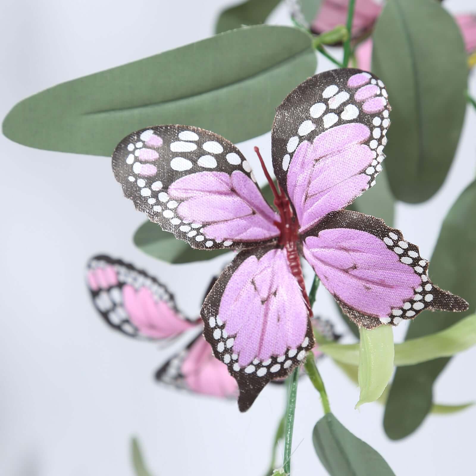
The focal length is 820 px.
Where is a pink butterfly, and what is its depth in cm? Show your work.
Position in the image: (303, 223)
Endpoints: (188, 126), (369, 328)
Size in pixels = √((369 − 188)² + (328 − 126)²) = 271 px
Physical size ≈ 5.2 cm
Depth = focal length × physical size / size in pixels = 820 × 5.2 / 271 = 15.7 cm
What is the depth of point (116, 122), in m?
0.179
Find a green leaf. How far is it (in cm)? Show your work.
Position in the image: (172, 92)
Endpoints: (5, 132), (314, 58)
Size in pixels = √((314 − 5)² + (132 − 58)²) = 318 px
Physical size ≈ 7.0 cm
Depth = focal length × physical size / size in pixels = 820 × 7.0 / 318 = 18.1 cm
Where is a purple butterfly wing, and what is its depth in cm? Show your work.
Position in the image: (194, 186)
Endpoints: (121, 142), (276, 236)
Size in pixels = √((276 − 121)² + (236 − 142)²) = 181 px
Physical size ≈ 3.5 cm
Depth = focal length × physical size / size in pixels = 820 × 3.5 / 181 = 15.9 cm
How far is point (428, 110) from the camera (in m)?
0.210
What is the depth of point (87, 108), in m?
0.177
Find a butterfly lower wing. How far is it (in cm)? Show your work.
Position in the image: (372, 270)
Endpoints: (310, 230), (464, 310)
Size in pixels = √((464 − 310)² + (310 − 230)²) = 174 px
Physical size ≈ 3.3 cm
Depth = focal length × physical size / size in pixels = 820 × 3.3 / 174 = 15.6 cm
